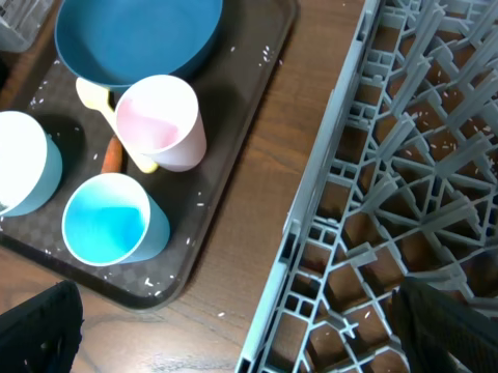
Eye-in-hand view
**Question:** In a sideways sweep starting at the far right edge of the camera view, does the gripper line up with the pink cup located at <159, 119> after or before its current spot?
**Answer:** After

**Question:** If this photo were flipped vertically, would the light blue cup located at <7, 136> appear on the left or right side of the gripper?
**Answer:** Left

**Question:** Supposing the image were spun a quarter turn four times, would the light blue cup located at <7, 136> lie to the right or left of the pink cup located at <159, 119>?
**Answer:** Left

